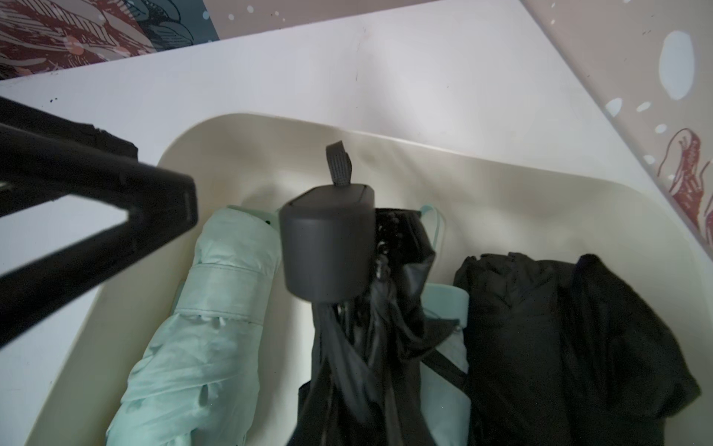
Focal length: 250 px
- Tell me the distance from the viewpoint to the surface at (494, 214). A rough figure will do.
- The distance from the camera to the surface at (494, 214) is 10 inches.
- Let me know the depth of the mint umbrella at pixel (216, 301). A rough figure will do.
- The mint umbrella at pixel (216, 301) lies at roughly 6 inches from the camera.
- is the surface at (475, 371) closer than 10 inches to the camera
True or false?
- true
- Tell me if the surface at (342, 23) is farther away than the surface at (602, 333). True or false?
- true
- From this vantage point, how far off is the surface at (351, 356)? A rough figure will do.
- The surface at (351, 356) has a depth from the camera of 3 inches.
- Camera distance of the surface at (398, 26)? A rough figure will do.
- The surface at (398, 26) lies at roughly 13 inches from the camera.
